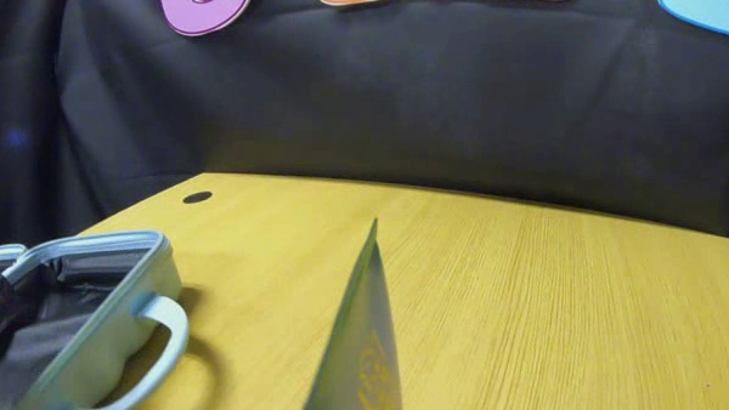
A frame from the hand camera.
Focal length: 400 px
Q1. distance from camera to the spot at pixel (x=57, y=215), in centimetres? Just the number.
A1. 82.1

Q2. Between the spot at pixel (x=598, y=84) and the spot at pixel (x=571, y=291), which is further from where the shot was taken?
A2. spot at pixel (x=598, y=84)

Q3. Measure the spot at pixel (x=57, y=215) to the spot at pixel (x=598, y=84), straight line. In centimetres, please. Just the number.
A3. 122.1

Q4. Find the distance between the spot at pixel (x=126, y=57) and the camera. In centimetres, please. Just the number.
A4. 70.5

Q5. Measured from the camera, is the spot at pixel (x=662, y=232) farther than the spot at pixel (x=465, y=373)?
A5. Yes

Q6. Along the viewing direction, how far away is the spot at pixel (x=417, y=15), in centimetres? Just the number.
A6. 50.0

Q7. What's the length of the vector from the spot at pixel (x=417, y=15) to the spot at pixel (x=126, y=57), in centimetres? Just the number.
A7. 63.8

Q8. How far is it from the spot at pixel (x=465, y=373) over to the spot at pixel (x=571, y=291), in centimetres? Just the number.
A8. 15.1

